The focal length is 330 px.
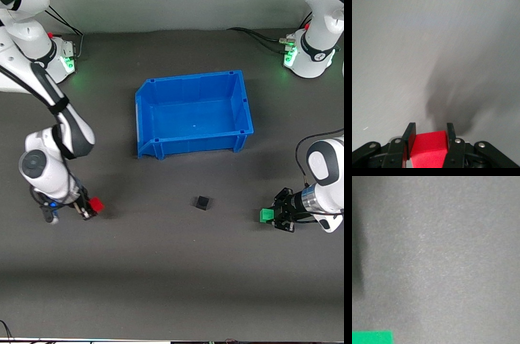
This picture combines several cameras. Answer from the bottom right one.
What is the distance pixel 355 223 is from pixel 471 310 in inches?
3.96

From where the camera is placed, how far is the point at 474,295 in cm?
21.6

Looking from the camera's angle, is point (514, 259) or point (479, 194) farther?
point (514, 259)

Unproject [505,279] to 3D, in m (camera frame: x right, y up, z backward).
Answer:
(0.042, -0.012, -0.214)

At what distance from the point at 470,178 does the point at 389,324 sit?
107 millimetres

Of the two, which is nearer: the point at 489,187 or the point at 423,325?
the point at 489,187

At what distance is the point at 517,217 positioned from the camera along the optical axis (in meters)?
0.189

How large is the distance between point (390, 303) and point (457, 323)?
51mm

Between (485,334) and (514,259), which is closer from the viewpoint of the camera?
(514,259)

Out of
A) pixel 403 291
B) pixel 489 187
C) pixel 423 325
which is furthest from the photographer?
pixel 423 325

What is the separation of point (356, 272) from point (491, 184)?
3.43 inches

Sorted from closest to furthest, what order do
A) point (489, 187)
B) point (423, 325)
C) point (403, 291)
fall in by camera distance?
point (489, 187)
point (403, 291)
point (423, 325)

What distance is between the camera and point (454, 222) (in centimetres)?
18.1

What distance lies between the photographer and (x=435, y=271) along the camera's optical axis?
0.197 m

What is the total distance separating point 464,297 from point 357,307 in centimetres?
6.8

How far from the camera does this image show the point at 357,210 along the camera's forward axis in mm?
162

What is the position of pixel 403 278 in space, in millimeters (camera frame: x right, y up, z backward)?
(-20, -11, -194)

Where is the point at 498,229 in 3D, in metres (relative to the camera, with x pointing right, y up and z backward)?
(0.034, 0.017, -0.190)

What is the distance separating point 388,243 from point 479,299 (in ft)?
0.247

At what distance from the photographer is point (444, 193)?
0.169 meters

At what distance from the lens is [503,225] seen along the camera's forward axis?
0.621 feet

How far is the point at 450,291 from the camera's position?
0.686 ft

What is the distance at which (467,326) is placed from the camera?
232mm
